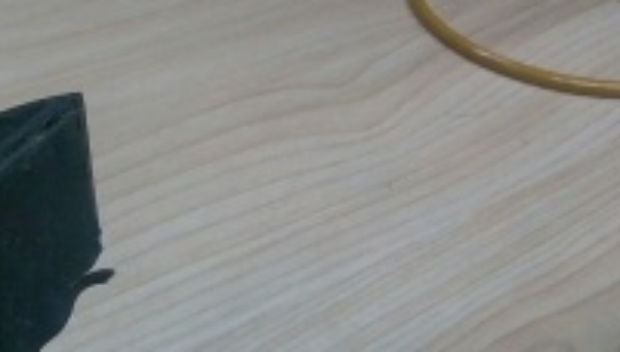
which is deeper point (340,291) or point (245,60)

Point (245,60)

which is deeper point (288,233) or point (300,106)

Point (300,106)

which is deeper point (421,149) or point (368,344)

Point (421,149)

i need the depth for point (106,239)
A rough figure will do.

21 cm

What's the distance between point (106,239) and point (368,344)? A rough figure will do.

9 cm

